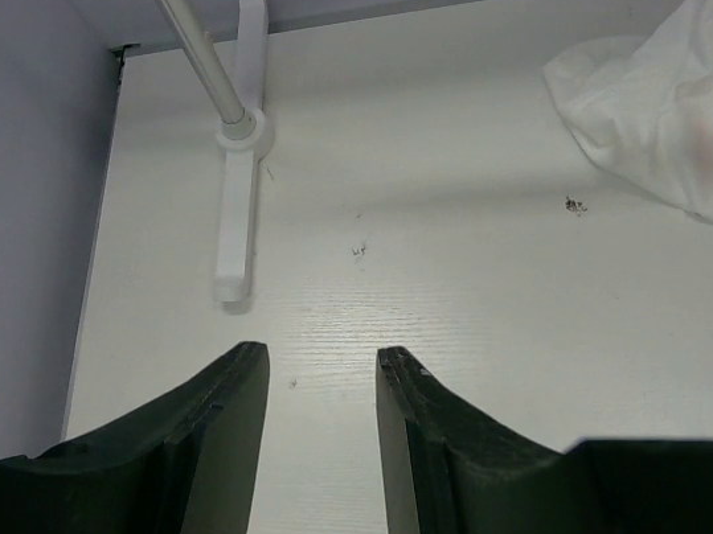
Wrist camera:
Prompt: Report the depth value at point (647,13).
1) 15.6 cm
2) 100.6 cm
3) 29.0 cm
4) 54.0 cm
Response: 4)

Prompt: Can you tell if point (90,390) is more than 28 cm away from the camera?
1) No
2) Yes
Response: 2)

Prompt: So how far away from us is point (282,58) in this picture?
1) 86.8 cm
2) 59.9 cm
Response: 2)

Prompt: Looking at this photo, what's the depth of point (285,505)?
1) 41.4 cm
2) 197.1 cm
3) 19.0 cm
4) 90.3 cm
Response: 1)

